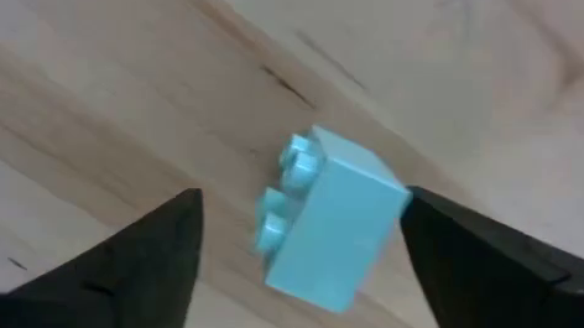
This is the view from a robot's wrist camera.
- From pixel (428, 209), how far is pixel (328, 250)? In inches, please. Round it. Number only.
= 1
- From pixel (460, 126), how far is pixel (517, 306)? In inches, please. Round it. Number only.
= 2
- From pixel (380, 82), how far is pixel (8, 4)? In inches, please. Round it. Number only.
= 4
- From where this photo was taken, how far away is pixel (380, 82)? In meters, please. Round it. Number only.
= 0.11
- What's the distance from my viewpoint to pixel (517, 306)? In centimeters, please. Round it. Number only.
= 7
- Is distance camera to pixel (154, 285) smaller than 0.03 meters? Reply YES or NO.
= NO.
